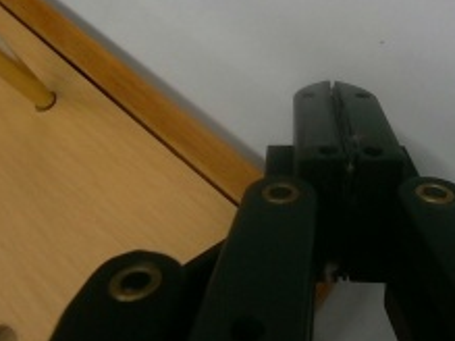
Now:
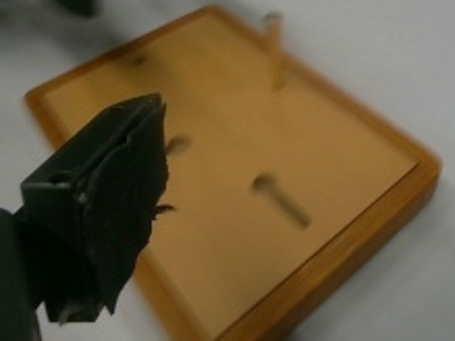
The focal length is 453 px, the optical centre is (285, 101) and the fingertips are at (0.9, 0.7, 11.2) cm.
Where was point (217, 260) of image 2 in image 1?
out of view
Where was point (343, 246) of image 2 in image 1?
out of view
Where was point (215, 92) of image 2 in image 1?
out of view
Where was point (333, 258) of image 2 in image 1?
out of view
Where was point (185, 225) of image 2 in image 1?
out of view
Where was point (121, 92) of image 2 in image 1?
out of view
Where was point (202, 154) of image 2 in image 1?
out of view
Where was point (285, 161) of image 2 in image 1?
[38, 285]
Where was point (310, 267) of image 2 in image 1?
out of view
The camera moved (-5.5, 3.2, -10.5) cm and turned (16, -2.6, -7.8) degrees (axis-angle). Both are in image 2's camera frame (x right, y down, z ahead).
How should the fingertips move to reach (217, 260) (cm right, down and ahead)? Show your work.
Match in image 1: out of view, so can't triangulate
Depth by eye ≈ 15.9 cm
Right of the camera = (x − centre x) × depth ÷ focal length = (217 − 285) × 15.9 ÷ 453 = -2.4 cm
Down from the camera = (y − centre y) × depth ÷ focal length = (260 − 101) × 15.9 ÷ 453 = 5.6 cm
Offset = (right, down, depth) − fingertips = (-2.4, 5.6, 15.9) − (0.9, 0.7, 11.2) = (-3.3, 4.9, 4.7) cm
Between the fingers? no
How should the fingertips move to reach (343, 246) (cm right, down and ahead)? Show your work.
Match in image 1: out of view, so can't triangulate
Depth by eye ≈ 16.1 cm
Right of the camera = (x − centre x) × depth ÷ focal length = (343 − 285) × 16.1 ÷ 453 = 2.1 cm
Down from the camera = (y − centre y) × depth ÷ focal length = (246 − 101) × 16.1 ÷ 453 = 5.2 cm
Offset = (right, down, depth) − fingertips = (2.1, 5.2, 16.1) − (0.9, 0.7, 11.2) = (1.2, 4.5, 4.9) cm
Between the fingers? no
